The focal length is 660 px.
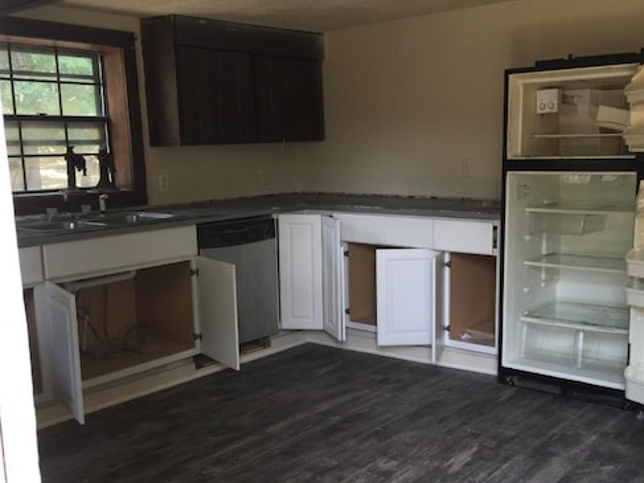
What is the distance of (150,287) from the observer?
13.1 ft

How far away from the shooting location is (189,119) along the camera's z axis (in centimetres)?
412

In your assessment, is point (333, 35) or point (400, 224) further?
point (333, 35)

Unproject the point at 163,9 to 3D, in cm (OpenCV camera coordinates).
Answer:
(-92, -135, 390)

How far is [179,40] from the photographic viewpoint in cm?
402

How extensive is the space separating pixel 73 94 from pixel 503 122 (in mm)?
2504

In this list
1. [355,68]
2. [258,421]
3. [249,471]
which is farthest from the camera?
[355,68]

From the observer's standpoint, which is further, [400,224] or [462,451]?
[400,224]

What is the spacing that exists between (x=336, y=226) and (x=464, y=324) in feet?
3.18

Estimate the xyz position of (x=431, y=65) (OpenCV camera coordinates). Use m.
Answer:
(0.73, -1.17, 4.37)

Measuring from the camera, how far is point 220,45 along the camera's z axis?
4249 millimetres

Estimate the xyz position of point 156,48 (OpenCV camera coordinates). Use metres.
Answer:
(-1.01, -1.18, 4.09)

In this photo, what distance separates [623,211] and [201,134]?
2511 millimetres

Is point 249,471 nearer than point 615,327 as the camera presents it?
Yes

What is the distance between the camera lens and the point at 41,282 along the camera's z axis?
310cm

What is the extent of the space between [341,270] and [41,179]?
1787 mm

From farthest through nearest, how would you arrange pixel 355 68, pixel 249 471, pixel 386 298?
pixel 355 68
pixel 386 298
pixel 249 471

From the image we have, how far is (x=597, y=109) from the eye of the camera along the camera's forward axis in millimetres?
3323

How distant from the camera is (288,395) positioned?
3.47m

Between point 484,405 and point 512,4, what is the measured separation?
93.2 inches

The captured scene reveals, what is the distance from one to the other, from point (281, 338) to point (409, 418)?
1.37 m

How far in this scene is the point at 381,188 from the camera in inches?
189

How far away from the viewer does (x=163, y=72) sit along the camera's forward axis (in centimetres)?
410
